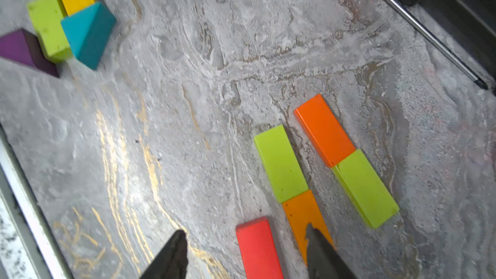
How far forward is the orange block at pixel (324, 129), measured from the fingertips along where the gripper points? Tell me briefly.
12.6 cm from the fingertips.

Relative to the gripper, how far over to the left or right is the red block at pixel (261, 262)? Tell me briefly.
About 0.9 cm to the right.

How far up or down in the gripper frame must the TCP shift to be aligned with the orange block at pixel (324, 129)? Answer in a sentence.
The up/down move of the end effector in its own frame that lines it up with the orange block at pixel (324, 129) is 2.3 cm down.

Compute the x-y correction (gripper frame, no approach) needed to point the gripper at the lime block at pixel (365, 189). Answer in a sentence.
To line the gripper up with the lime block at pixel (365, 189) in its own frame, it should move 10.4 cm to the right and 6.3 cm down.

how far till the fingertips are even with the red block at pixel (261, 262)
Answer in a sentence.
I'd say 5.9 cm.

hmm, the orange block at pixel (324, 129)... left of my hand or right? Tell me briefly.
Going by the photo, right.

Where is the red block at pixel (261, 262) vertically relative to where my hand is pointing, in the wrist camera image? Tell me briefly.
Target offset 10.4 cm down.

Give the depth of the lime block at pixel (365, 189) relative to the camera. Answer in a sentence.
The lime block at pixel (365, 189) sits about 20.8 cm away.

